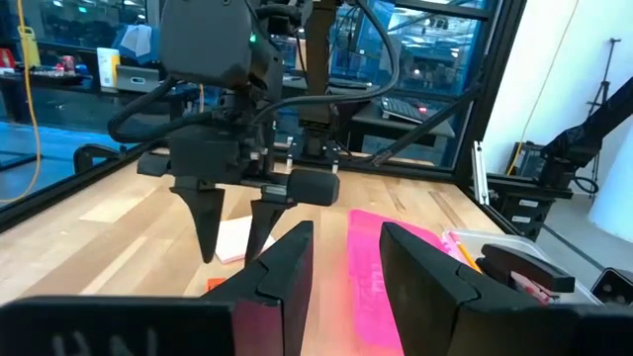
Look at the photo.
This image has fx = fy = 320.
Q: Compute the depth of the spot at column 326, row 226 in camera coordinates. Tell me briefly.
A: Looks like 1.6 feet.
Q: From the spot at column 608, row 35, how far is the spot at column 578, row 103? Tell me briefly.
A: Around 2.0 feet, point to point.
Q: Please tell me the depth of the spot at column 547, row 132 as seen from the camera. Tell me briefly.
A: The camera is 10.3 feet from the spot at column 547, row 132.
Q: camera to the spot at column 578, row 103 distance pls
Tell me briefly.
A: 10.0 feet, roughly.
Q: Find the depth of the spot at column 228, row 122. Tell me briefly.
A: Roughly 0.8 feet from the viewpoint.
